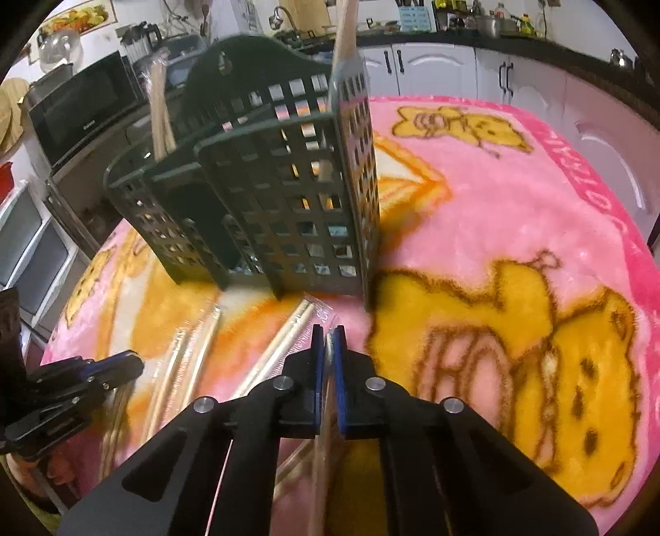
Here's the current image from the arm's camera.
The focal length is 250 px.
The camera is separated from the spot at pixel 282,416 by 0.07 meters.
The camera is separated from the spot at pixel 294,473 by 0.09 meters.
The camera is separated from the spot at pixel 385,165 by 0.24 meters.
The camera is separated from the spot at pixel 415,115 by 0.34 meters.
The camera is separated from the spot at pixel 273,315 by 0.16 meters.
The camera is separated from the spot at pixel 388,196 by 0.21 meters.
